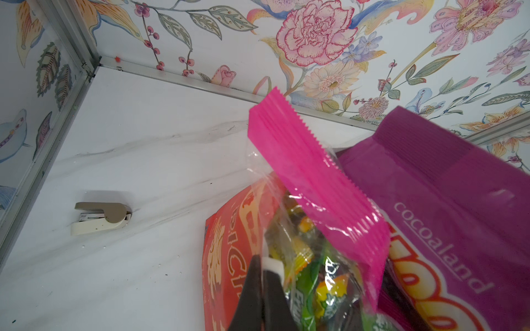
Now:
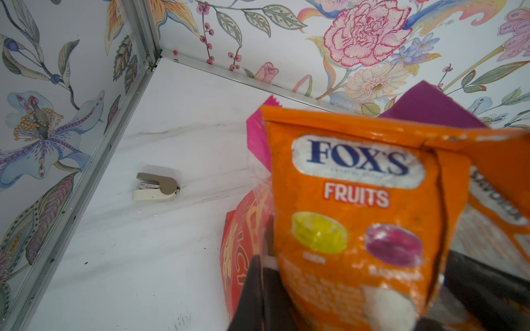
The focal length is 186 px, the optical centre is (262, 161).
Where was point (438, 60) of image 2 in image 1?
[383, 57]
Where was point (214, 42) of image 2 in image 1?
[161, 46]
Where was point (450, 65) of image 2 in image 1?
[394, 61]
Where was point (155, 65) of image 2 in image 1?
[93, 75]
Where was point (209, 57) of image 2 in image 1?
[159, 63]
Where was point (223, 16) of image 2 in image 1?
[166, 18]
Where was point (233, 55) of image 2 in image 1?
[184, 59]
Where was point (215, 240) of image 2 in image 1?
[178, 264]
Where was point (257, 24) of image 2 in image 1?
[206, 27]
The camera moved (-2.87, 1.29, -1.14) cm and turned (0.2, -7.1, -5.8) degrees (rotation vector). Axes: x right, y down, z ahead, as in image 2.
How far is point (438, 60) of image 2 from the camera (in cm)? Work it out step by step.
Same point in image 1: (383, 57)
Lens distortion: small, but non-square pixels can throw off triangulation
Depth by eye ≈ 40.0 cm
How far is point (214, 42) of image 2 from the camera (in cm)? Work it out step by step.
Same point in image 1: (161, 46)
Lens distortion: small, but non-square pixels can throw off triangulation
Depth by eye ≈ 41.5 cm
